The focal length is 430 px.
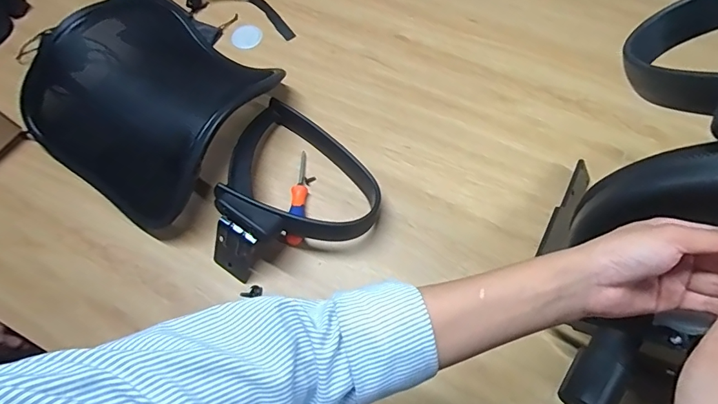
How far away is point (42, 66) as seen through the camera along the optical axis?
0.814 m

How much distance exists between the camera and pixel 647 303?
0.333m

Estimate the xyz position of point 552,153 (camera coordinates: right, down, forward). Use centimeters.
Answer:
(36.1, -9.0, 80.7)

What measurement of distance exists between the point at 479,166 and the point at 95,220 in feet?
2.349

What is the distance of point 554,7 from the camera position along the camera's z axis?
98.4 centimetres

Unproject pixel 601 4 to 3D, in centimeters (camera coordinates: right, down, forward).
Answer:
(55.4, -45.2, 98.8)

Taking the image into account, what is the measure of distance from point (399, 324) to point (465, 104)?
0.626 meters

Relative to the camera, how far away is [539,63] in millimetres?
900

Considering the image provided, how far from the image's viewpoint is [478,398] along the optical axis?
662 mm

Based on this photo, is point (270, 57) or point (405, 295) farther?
point (270, 57)

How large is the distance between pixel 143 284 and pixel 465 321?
643 mm

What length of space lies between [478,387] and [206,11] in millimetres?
972

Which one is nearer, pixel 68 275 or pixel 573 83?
pixel 68 275

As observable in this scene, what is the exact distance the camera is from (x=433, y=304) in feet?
1.158

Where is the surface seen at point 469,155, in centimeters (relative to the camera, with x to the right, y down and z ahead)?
(21.0, -8.8, 82.1)

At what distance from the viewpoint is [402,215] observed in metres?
0.763

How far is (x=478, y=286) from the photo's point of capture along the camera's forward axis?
352 millimetres

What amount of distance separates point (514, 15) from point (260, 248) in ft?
2.483

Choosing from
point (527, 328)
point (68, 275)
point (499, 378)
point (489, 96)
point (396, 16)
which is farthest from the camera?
point (396, 16)

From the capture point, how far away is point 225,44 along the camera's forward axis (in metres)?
0.958

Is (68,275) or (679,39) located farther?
(68,275)

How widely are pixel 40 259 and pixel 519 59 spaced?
0.997 metres

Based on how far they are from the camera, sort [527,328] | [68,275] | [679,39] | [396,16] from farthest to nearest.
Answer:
[396,16]
[68,275]
[679,39]
[527,328]
